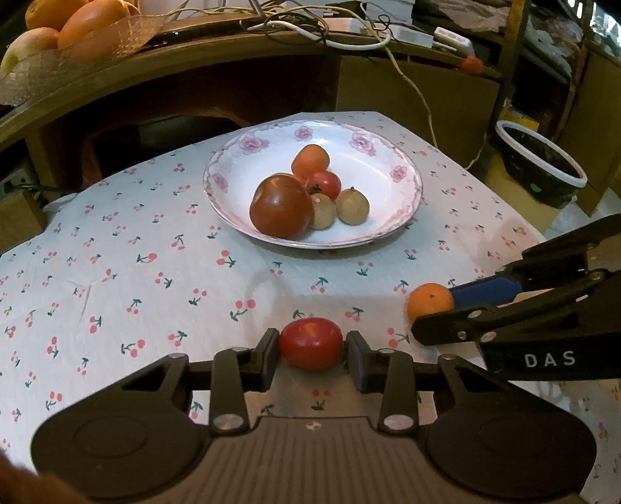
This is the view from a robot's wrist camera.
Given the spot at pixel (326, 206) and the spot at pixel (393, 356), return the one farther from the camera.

The spot at pixel (326, 206)

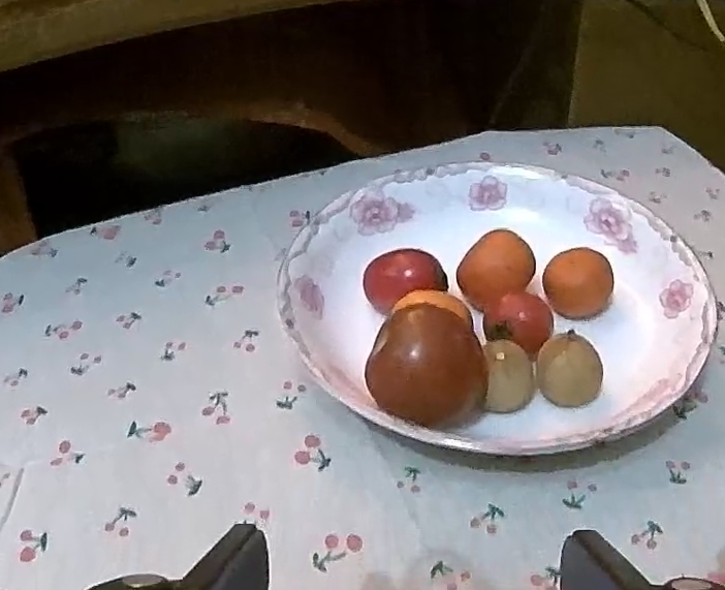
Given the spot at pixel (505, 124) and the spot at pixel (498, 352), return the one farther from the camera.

The spot at pixel (505, 124)

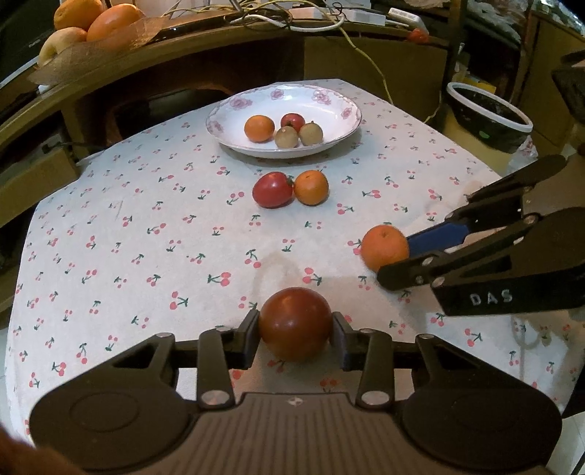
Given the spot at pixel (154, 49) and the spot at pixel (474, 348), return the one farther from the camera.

The spot at pixel (154, 49)

